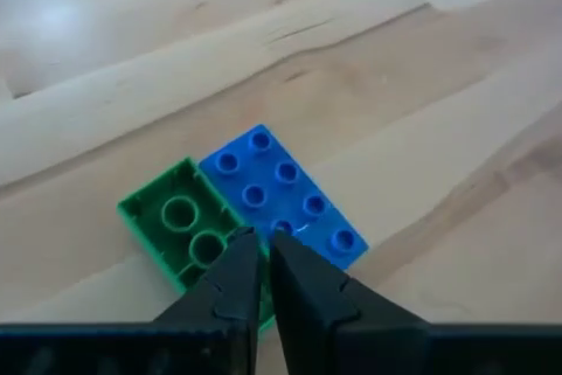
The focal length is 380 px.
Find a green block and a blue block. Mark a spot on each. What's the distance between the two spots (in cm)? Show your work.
Green block: pixel (182, 220), depth ≈ 13.2 cm
Blue block: pixel (252, 169), depth ≈ 14.2 cm
Gap across the image ≈ 3.1 cm
Depth gap = 14.2 - 13.2 = 1.0 cm
Distance = √(gap across the image² + depth gap²) = √(3.1² + 1.0²) = 3.3 cm
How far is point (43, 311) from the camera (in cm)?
13.3
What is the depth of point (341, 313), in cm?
6.1
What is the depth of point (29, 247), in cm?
14.1
